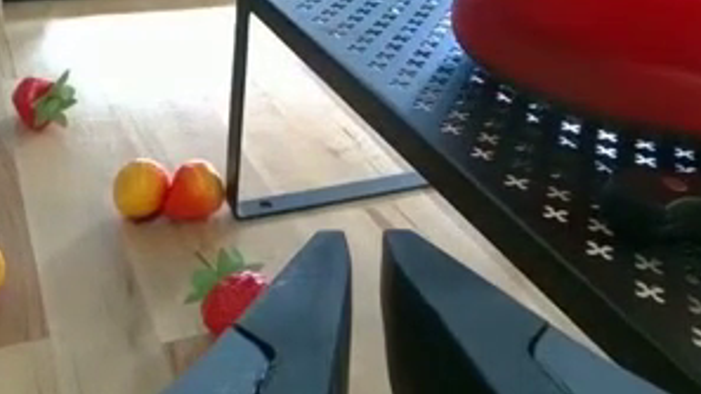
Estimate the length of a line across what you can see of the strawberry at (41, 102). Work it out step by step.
Actual span ≈ 3.9 cm
Edge pixels: (16, 107), (74, 97)
Apparent span = √((74 - 16)² + (107 - 97)²) = 59 px
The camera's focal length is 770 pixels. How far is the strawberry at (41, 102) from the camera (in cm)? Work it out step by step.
Distance = focal length · actual span / apparent span = 770 · 3.9 / 59 = 50.9 cm
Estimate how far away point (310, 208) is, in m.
0.43
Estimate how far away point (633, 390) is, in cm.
6.2
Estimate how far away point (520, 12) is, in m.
0.23
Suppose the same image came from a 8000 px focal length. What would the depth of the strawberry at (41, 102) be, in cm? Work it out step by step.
Distance = focal length · actual span / apparent span = 8000 · 3.9 / 59 = 528.8 cm
